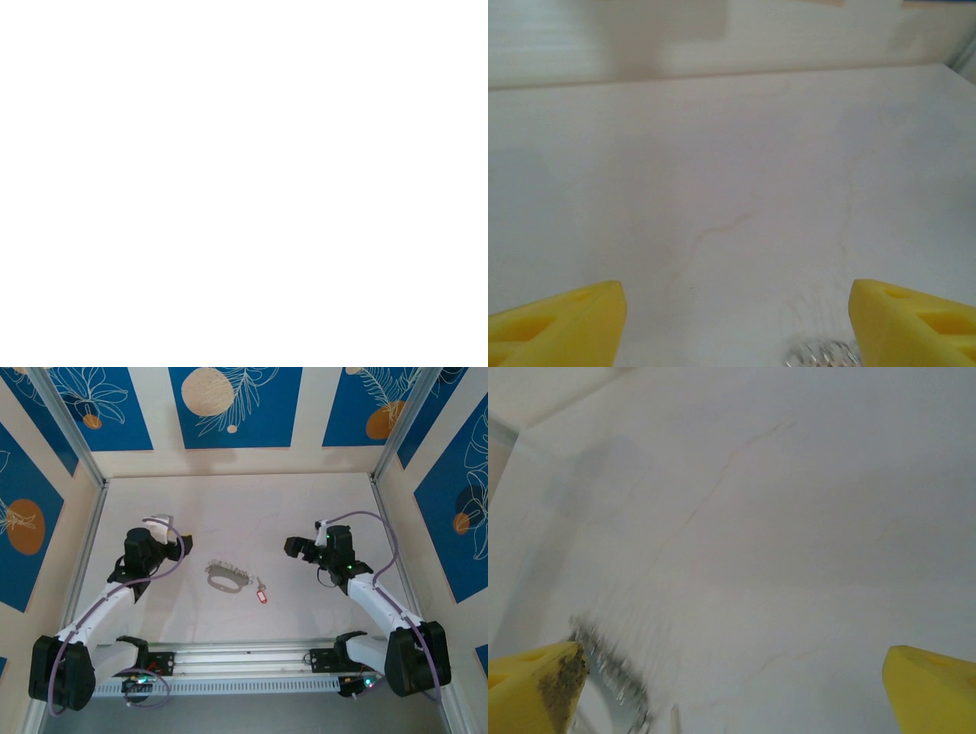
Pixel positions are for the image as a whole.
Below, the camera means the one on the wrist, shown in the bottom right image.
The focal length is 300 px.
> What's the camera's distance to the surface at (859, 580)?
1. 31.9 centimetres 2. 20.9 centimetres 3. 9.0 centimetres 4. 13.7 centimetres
2
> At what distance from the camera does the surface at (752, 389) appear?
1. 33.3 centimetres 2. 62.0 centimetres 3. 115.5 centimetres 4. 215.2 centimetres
1
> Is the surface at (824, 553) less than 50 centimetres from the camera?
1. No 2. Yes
2
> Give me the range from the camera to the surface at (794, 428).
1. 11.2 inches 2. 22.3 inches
1
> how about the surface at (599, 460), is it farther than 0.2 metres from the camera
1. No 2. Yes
2
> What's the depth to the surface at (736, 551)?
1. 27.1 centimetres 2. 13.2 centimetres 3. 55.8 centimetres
1
